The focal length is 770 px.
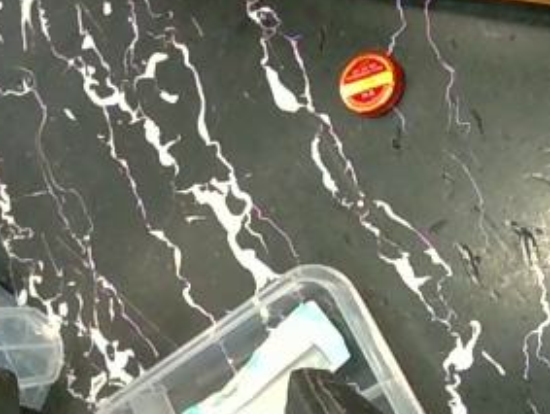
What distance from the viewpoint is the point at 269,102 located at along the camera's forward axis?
0.356 m

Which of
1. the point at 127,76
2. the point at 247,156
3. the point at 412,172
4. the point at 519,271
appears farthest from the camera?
the point at 127,76

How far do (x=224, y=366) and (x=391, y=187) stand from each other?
0.113 meters

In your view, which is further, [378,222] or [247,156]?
[247,156]

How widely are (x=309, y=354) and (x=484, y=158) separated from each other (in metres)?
0.105

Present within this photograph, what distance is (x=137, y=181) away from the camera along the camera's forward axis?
392 mm

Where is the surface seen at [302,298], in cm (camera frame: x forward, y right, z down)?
(33.6, 1.1, 4.0)

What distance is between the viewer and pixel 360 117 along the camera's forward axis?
0.333m

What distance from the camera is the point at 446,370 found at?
0.303 meters

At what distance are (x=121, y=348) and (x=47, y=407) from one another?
2.62 inches

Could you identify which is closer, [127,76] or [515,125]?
[515,125]

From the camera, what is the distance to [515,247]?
0.972ft

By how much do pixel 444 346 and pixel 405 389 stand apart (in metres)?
0.023

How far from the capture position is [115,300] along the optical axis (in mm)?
391

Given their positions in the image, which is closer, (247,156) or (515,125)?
(515,125)

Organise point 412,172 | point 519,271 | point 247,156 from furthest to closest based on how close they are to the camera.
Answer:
point 247,156
point 412,172
point 519,271

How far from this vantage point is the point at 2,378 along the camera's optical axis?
130 mm

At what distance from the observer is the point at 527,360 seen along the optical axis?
0.949 ft

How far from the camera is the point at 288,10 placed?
0.356 metres

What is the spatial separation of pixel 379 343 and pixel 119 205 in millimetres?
165

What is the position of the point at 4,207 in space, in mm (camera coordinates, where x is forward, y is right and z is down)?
(442, -160, 0)

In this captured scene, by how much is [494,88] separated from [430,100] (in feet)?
0.081

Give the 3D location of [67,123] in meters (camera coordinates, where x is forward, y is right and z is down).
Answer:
(0.421, -0.115, -0.046)
